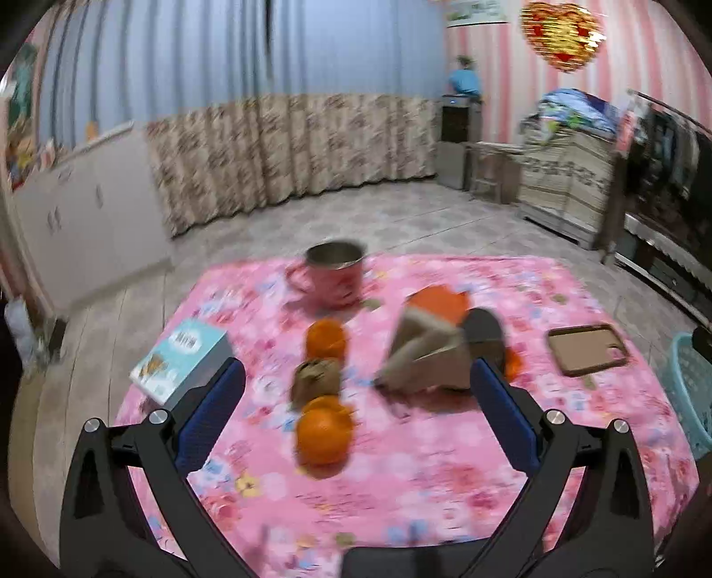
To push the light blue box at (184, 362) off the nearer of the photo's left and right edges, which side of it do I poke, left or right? right
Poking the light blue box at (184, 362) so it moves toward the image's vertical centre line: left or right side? left
